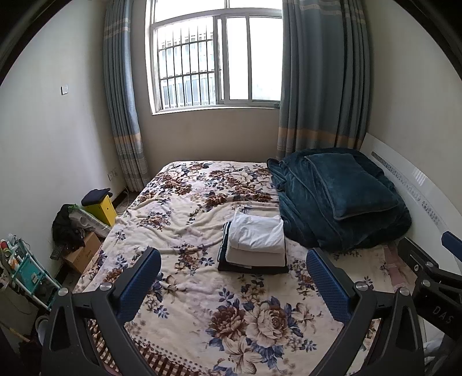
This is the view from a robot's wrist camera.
Operator: Would the cardboard box @ 87,251 be right of centre in a horizontally flipped copy of this image?
Robot: Yes.
Operator: If a hook dragged the cardboard box @ 87,251 horizontally until it reached the nearer side edge of the picture, would it move left or right?
Robot: Left.
